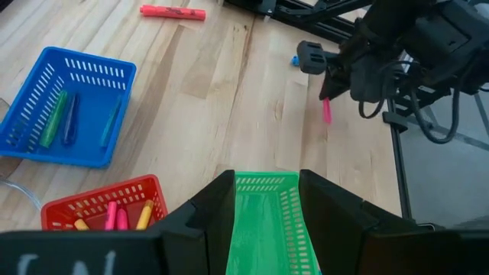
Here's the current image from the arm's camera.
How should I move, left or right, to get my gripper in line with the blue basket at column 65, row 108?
Left.
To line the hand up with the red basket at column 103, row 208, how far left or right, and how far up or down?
18.2 cm to the left, then 12.2 cm down.
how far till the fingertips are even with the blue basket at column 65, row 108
24.3 cm.
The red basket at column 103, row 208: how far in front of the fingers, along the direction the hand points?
15.2 cm.
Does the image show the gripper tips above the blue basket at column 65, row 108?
No.
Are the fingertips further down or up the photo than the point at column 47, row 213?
Up.
